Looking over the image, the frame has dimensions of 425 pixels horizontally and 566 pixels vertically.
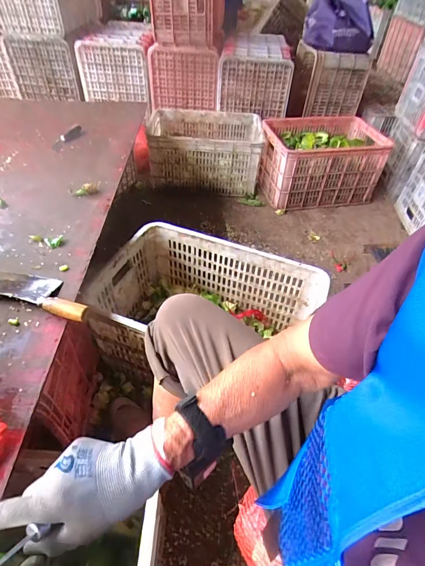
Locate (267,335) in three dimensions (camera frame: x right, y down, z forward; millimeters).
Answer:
(169, 161, 1023)

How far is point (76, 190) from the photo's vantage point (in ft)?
2.985

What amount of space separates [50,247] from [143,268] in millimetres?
287

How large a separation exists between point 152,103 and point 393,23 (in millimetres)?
1692

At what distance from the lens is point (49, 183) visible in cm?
93.5

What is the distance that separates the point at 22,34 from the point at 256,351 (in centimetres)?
199.2

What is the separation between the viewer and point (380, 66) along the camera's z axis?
213.2 cm

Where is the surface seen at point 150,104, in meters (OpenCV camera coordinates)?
(-0.307, -0.891, 1.670)

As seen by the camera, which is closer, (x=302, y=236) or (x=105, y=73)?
(x=302, y=236)

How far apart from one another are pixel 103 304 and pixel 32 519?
0.599m

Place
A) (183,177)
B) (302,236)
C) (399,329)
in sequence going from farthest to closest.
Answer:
(183,177) > (302,236) > (399,329)

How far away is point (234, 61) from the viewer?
4.801 feet

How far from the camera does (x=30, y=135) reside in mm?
1095

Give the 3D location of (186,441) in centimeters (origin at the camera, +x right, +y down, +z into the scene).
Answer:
(-2.7, 16.0, 33.8)

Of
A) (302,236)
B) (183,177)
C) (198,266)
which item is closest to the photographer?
(198,266)

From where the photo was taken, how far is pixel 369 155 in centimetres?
139.4

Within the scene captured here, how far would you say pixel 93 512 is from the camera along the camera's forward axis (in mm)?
301

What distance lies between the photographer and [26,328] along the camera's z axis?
61.4 cm

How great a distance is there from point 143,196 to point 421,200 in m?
1.181

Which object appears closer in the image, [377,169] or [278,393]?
[278,393]

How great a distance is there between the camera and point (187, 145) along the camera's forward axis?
1395 mm

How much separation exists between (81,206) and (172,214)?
675mm
